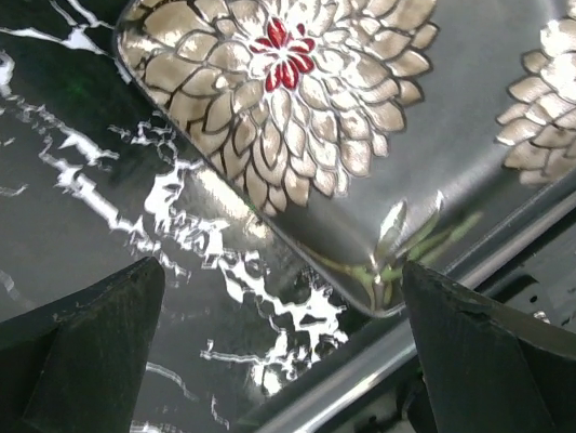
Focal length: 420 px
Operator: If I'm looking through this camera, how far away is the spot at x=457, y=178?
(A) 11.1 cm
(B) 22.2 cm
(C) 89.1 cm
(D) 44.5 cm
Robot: (B) 22.2 cm
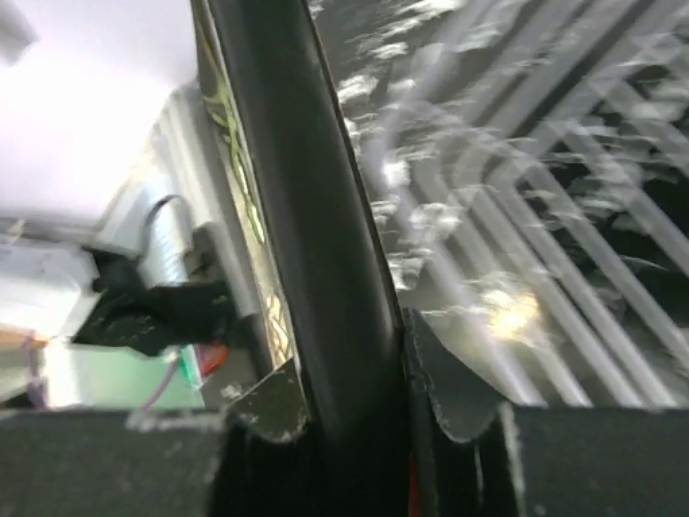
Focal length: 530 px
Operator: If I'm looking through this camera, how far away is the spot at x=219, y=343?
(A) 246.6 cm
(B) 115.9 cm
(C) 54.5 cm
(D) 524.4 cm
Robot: (C) 54.5 cm
